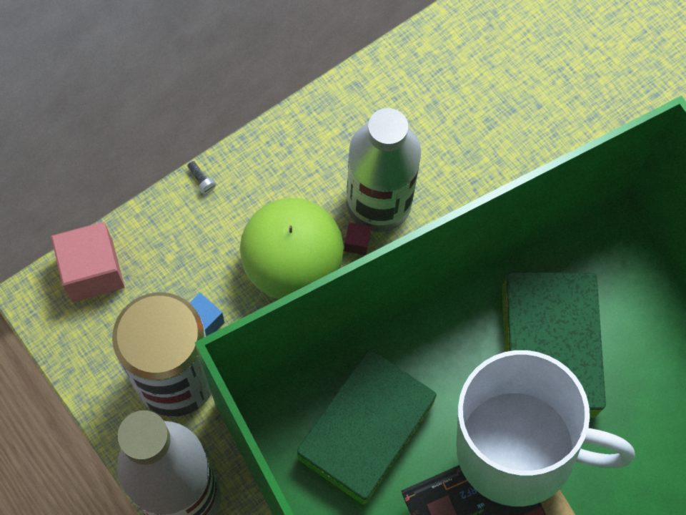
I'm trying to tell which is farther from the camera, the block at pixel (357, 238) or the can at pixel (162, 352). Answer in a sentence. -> The block is more distant.
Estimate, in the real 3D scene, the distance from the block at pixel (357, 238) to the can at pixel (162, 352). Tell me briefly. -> About 8.6 in apart.
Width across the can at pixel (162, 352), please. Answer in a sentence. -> I'd estimate 2.5 in.
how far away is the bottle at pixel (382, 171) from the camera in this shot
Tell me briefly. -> 36.3 in or so.
